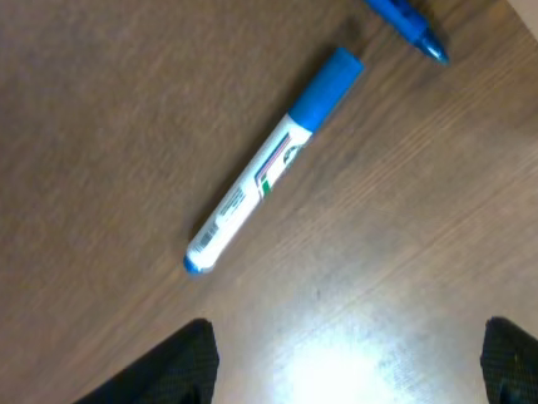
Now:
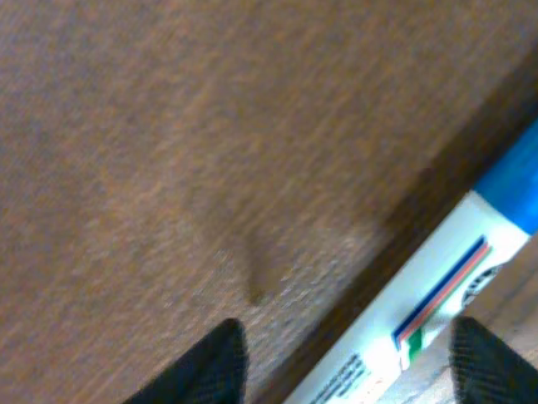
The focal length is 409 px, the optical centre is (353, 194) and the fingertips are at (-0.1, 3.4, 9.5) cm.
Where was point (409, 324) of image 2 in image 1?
[260, 172]
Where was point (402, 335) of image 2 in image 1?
[258, 177]
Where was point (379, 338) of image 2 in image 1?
[248, 178]
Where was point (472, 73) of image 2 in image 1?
[289, 57]
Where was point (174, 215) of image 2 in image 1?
[146, 126]
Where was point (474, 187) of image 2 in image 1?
[287, 111]
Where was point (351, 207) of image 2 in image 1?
[237, 122]
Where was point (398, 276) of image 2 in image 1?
[256, 152]
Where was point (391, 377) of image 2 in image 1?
[256, 198]
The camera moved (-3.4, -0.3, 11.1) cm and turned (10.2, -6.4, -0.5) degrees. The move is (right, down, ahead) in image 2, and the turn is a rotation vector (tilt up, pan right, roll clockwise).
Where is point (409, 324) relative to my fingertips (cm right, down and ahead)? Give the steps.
Same point in image 1: (260, 172)
Lens distortion: small
Without the rotation = (260, 172) rotated by (-10.2, 6.4, 0.5) degrees = (307, 244)
Disparity in x = 307 − 409 = -102 px
Pixels from centre = 307 − 353 = -46 px
Depth = (focal length × move right − pixels from centre × move ahead) / disparity = (409 × (-3.4) − (-46) × 11.1) / (-102) = (-1390.6 − (-510.6)) / (-102) = -880 / (-102) = 8.6 cm
Right of the camera = (x − centre x) × depth / focal length = (409 − 353) × 8.6 / 409 = 1.2 cm
Down from the camera = (y − centre y) × depth / focal length = (324 − 194) × 8.6 / 409 = 2.7 cm
Offset = (right, down, depth) − fingertips = (1.2, 2.7, 8.6) − (-0.1, 3.4, 9.5) = (1.3, -0.7, -0.9) cm
Between the fingers? yes
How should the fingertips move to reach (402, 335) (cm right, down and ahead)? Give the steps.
Same point in image 1: (258, 177)
Lens distortion: small
Without the rotation = (258, 177) rotated by (-10.2, 6.4, 0.5) degrees = (304, 249)
Disparity in x = 304 − 402 = -98 px
Pixels from centre = 304 − 353 = -49 px
Depth = (focal length × move right − pixels from centre × move ahead) / disparity = (409 × (-3.4) − (-49) × 11.1) / (-98) = (-1390.6 − (-543.9)) / (-98) = -846.7 / (-98) = 8.6 cm
Right of the camera = (x − centre x) × depth / focal length = (402 − 353) × 8.6 / 409 = 1.0 cm
Down from the camera = (y − centre y) × depth / focal length = (335 − 194) × 8.6 / 409 = 3.0 cm
Offset = (right, down, depth) − fingertips = (1.0, 3.0, 8.6) − (-0.1, 3.4, 9.5) = (1.1, -0.4, -0.9) cm
Between the fingers? yes
